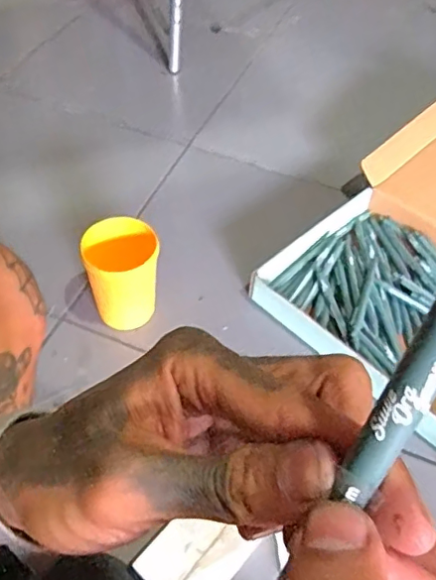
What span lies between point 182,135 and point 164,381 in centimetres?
82.1

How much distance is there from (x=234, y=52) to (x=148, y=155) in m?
0.345

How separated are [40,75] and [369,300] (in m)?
0.734

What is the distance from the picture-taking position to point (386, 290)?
2.432 ft

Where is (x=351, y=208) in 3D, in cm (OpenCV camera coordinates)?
(19.0, -11.7, 81.9)

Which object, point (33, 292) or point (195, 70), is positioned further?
point (195, 70)

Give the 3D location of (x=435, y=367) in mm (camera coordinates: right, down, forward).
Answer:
(45, 16, 118)

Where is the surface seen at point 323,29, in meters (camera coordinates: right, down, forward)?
(0.218, -0.542, 1.190)

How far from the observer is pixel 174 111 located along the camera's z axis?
98.6 centimetres

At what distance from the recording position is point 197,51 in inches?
43.16

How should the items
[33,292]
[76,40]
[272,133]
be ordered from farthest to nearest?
[76,40]
[272,133]
[33,292]

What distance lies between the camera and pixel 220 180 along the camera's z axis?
90.1 cm

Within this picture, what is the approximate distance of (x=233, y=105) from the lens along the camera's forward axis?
1017mm

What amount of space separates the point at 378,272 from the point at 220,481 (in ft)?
2.097

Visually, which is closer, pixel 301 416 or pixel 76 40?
pixel 301 416

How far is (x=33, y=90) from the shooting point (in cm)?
100.6

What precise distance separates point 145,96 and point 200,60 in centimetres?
15.1

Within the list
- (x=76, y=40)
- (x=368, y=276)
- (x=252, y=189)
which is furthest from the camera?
(x=76, y=40)

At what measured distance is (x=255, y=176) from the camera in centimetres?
92.2

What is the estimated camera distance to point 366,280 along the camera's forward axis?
74.3 centimetres

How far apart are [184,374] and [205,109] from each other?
0.883 meters

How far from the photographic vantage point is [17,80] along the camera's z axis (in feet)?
3.341

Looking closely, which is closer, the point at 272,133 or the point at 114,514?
the point at 114,514
